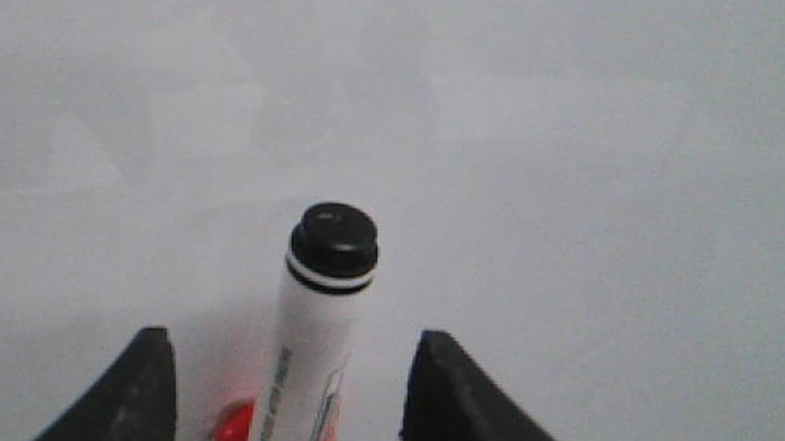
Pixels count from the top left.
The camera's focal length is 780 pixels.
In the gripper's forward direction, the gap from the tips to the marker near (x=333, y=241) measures 28 mm.
